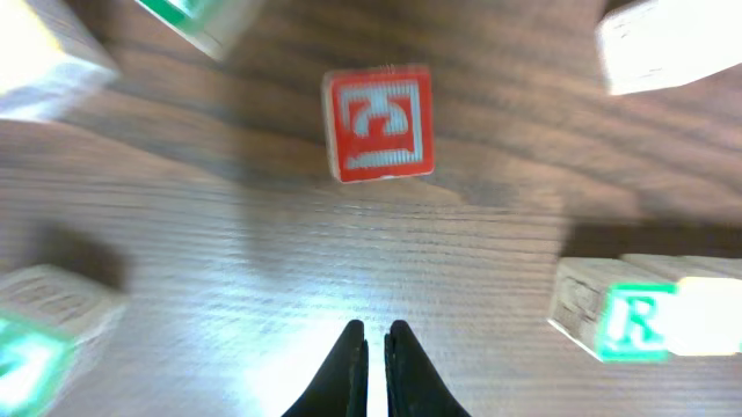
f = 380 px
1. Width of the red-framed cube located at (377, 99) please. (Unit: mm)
30 millimeters.
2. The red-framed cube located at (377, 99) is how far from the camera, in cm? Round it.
11 centimeters.
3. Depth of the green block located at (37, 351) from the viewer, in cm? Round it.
10 centimeters.
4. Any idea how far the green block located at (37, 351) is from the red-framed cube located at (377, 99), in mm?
117 millimeters.
